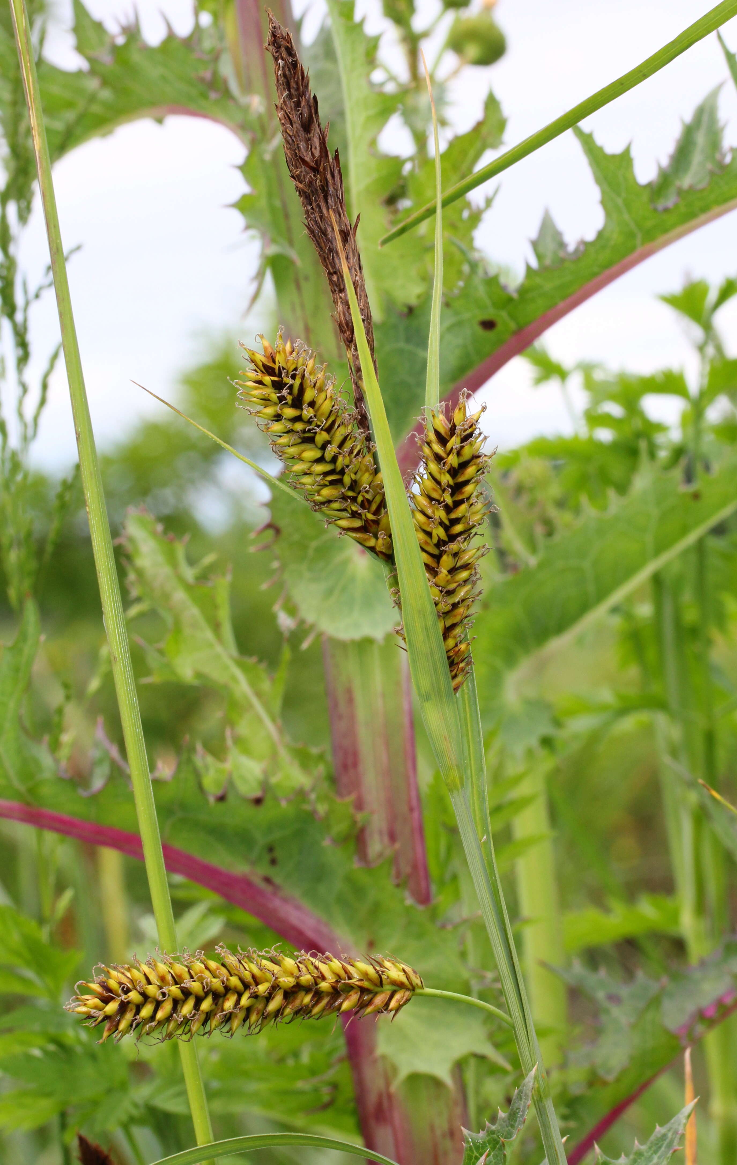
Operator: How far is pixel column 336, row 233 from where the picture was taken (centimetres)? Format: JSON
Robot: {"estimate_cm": 11.2}
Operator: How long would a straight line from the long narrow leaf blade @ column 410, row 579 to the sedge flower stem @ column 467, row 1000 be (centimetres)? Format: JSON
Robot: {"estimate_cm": 4.4}
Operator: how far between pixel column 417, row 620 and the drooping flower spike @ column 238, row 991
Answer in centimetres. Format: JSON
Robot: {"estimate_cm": 4.0}
